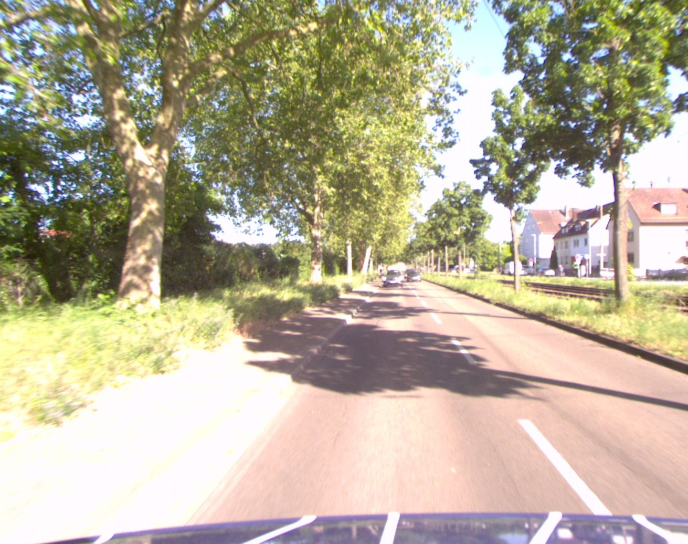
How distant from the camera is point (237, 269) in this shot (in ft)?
99.9

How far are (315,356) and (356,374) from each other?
1.49 metres

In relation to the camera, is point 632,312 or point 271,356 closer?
point 271,356

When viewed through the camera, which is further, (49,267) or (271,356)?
(49,267)

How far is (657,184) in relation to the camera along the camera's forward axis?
5993 cm

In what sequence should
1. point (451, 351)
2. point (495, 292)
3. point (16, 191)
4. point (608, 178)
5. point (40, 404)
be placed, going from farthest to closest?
1. point (495, 292)
2. point (16, 191)
3. point (608, 178)
4. point (451, 351)
5. point (40, 404)

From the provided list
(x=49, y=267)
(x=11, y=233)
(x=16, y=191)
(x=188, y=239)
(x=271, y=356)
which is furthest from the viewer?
(x=188, y=239)

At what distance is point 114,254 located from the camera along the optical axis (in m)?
18.4

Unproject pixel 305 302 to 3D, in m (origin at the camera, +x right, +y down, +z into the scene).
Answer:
(-1.23, 1.11, 17.30)

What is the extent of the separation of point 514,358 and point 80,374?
6898 millimetres

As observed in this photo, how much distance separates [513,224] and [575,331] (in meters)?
11.0

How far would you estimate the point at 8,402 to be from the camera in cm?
523

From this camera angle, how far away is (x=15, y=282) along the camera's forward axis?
15335mm

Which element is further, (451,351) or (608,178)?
(608,178)

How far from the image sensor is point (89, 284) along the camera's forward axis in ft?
56.0

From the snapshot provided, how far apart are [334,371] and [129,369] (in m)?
3.05

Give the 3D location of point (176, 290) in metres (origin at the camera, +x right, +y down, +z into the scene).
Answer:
(-7.20, 0.80, 22.00)

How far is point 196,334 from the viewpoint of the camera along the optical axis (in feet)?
27.5

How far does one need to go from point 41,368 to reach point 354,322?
420 inches

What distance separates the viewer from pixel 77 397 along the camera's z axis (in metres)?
5.65

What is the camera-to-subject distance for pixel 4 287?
47.0ft

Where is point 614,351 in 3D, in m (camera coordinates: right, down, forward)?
(5.09, 1.48, 8.40)

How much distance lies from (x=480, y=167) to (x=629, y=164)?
1193 cm
